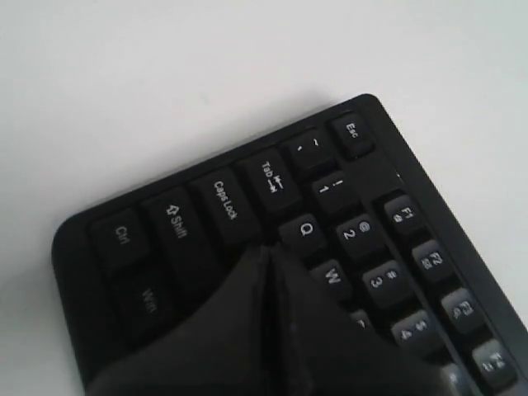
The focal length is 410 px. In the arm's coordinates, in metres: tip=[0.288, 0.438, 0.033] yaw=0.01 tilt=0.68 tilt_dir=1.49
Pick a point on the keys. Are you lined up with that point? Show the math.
Keys: pixel (223, 207)
Going straight down, the gripper lands at: (257, 299)
Gap right in the picture ≈ -0.015 m
Gap up in the picture ≈ 0.031 m
Picture right, in the arm's axes = (cos(yaw), sin(yaw)) = (cos(0.01), sin(0.01)) = (1.000, 0.010)
Picture up, in the arm's axes = (-sin(yaw), cos(yaw)) = (-0.010, 1.000)
Move = gap right × picture right + gap up × picture up = -0.015 × (1.000, 0.010) + 0.031 × (-0.010, 1.000) = (-0.015, 0.031) m
New position = tip + move = (0.288, 0.438) + (-0.015, 0.031) = (0.273, 0.469) m
Distance to move = √((-0.015)² + 0.031²) = 0.034 m
Lined up (within 0.02 m)? 0.034 ≥ 0.02, so no
